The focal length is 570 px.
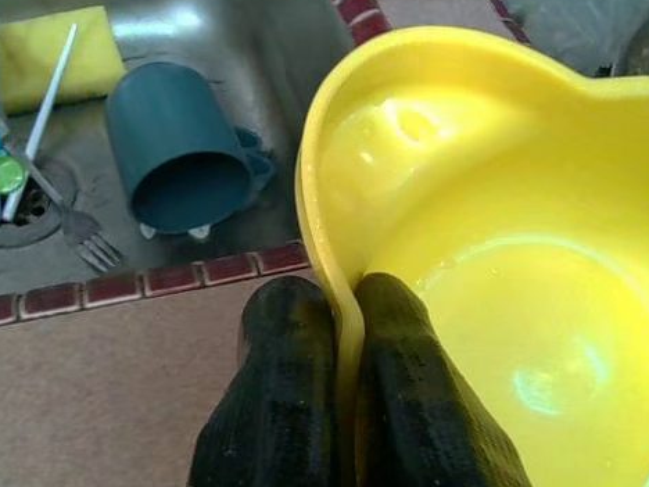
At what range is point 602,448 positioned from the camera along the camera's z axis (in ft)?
0.429

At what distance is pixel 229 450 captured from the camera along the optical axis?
0.059 m

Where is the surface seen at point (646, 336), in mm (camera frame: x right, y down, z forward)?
(76, 22, 137)

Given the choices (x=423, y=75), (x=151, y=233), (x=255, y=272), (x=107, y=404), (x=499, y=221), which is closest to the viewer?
(x=423, y=75)

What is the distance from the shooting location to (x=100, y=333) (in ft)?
0.574

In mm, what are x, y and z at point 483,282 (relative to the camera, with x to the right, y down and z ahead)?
(37, 9, 133)

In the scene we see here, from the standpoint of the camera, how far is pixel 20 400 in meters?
0.160

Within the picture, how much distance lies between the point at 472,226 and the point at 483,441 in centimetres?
7.5

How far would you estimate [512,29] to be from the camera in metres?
0.295

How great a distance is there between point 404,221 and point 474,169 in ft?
0.060

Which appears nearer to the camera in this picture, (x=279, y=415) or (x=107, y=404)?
(x=279, y=415)

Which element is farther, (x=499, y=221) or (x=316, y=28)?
(x=316, y=28)

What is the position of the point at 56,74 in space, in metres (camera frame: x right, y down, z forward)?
(-0.194, -0.122, 0.398)

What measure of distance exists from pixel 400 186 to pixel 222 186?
0.884ft

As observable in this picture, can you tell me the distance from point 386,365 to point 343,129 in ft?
0.170

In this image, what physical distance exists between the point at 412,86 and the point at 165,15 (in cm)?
39.6

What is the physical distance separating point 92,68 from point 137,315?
30.0 cm

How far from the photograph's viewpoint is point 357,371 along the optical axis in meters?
0.078

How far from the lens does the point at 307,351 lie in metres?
0.070

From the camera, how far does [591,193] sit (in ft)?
0.423

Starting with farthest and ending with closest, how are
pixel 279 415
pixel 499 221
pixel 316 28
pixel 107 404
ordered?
pixel 316 28 > pixel 107 404 > pixel 499 221 > pixel 279 415

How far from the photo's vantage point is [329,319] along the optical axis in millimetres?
81
